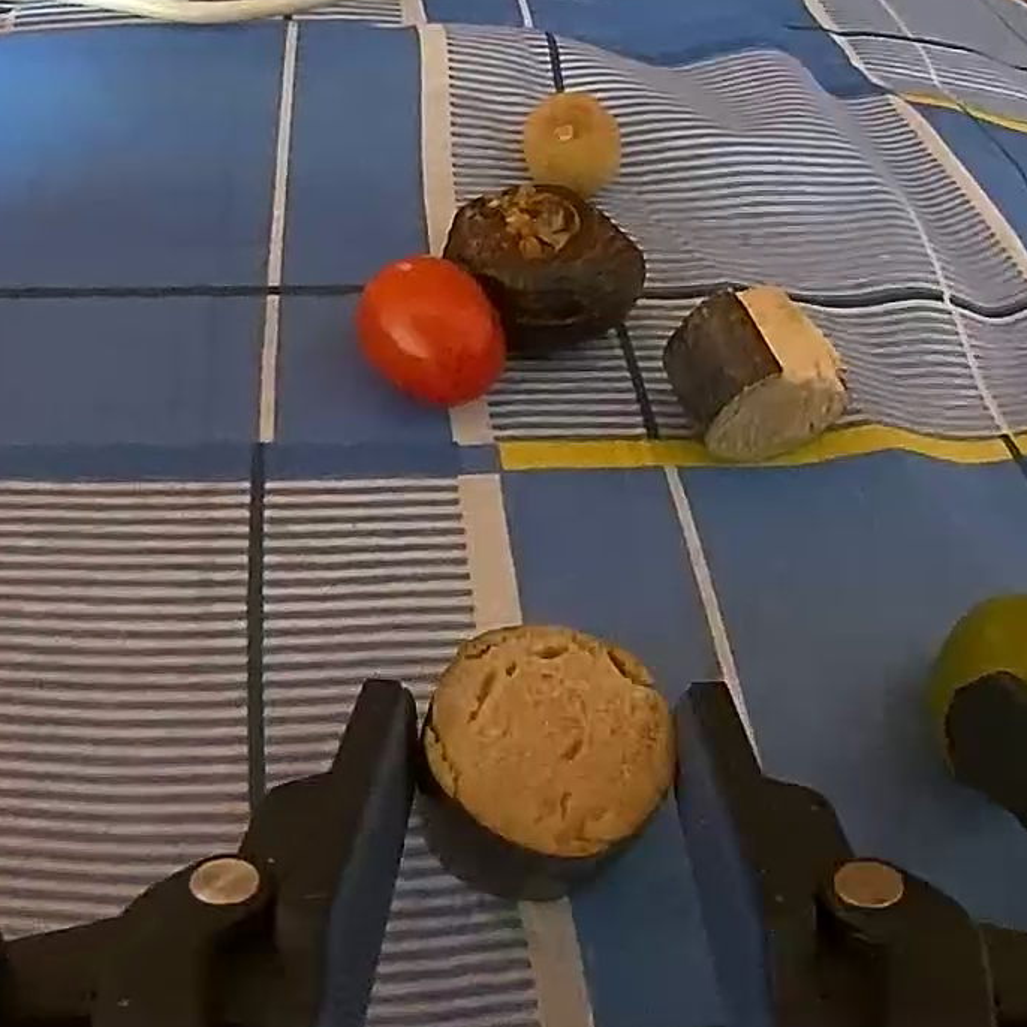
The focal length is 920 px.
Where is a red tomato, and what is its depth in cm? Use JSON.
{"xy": [430, 328], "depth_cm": 17.0}
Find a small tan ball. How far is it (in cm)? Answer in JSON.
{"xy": [572, 141], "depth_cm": 21.7}
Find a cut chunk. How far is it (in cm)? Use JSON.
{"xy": [755, 373], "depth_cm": 16.5}
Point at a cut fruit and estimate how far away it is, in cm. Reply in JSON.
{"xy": [550, 758], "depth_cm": 11.1}
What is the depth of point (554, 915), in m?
0.124
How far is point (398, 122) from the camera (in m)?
0.227
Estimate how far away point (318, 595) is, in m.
0.152
